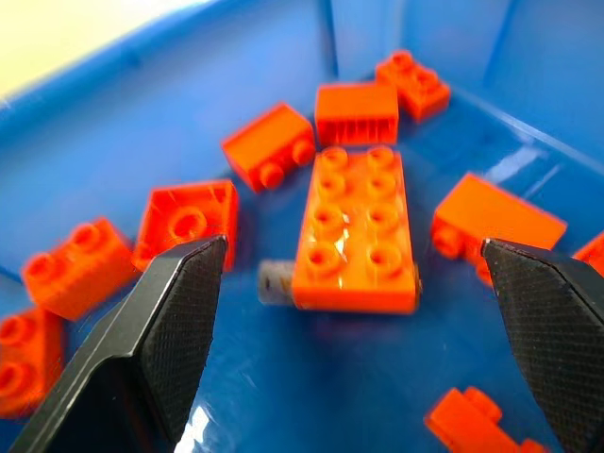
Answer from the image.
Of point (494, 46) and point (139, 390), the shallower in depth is point (139, 390).
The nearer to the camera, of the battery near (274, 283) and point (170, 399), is point (170, 399).
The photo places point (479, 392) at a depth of 0.092 m.
